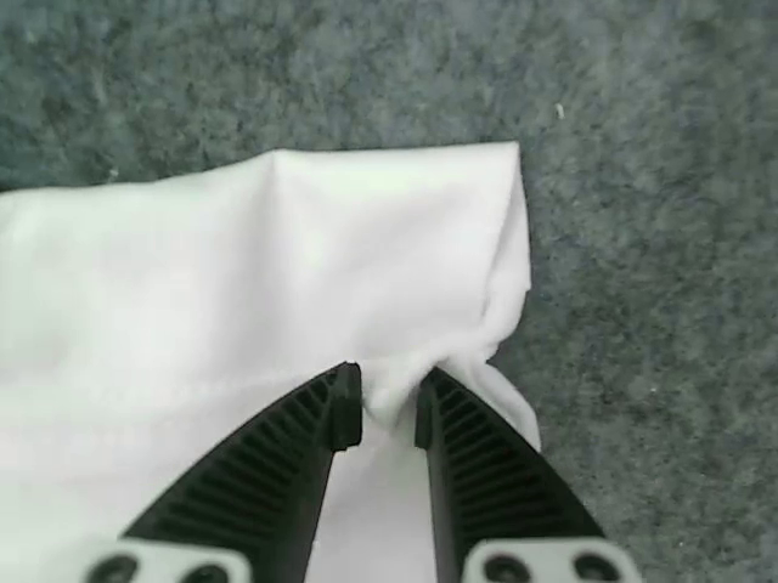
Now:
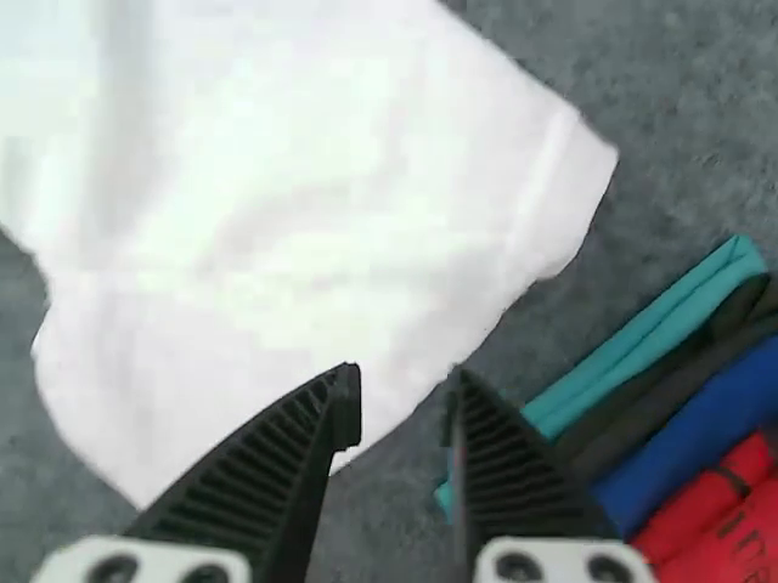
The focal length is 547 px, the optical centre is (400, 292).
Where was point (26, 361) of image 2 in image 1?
out of view
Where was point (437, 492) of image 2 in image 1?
out of view
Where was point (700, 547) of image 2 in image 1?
out of view
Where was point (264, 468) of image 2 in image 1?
on the gripper
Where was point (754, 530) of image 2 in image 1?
out of view
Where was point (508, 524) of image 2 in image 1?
on the gripper
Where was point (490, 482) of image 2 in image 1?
on the gripper
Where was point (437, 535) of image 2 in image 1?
out of view
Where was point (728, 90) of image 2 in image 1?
out of view
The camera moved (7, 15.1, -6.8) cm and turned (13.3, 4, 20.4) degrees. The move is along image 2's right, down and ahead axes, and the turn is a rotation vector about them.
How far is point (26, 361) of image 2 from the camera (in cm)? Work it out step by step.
Match in image 1: out of view, so can't triangulate
Depth ≈ 20.3 cm
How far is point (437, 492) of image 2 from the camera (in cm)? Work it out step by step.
Match in image 1: out of view, so can't triangulate
Depth ≈ 23.9 cm
